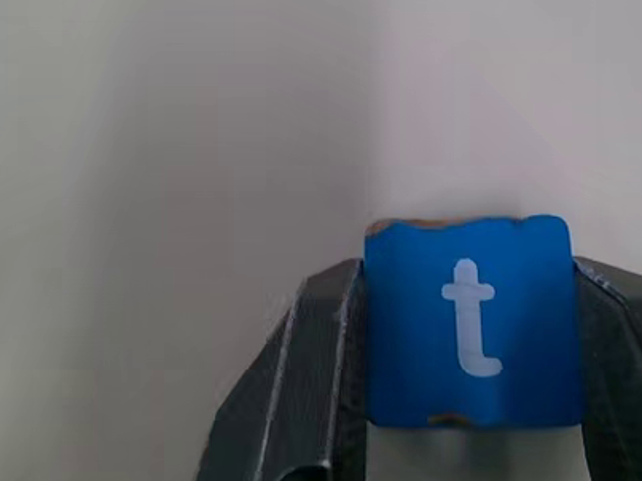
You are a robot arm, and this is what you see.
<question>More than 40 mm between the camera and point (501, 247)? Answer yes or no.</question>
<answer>Yes.</answer>
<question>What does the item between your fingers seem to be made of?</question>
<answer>It looks like painted wood or board, with brownish material showing at its worn edges.</answer>
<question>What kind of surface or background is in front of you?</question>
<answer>a plain, pale grey-white surface</answer>
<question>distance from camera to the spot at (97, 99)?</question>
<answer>121 mm.</answer>
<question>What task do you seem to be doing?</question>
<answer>I seem to be holding a blue tile with a letter on it between my gripper's fingers.</answer>
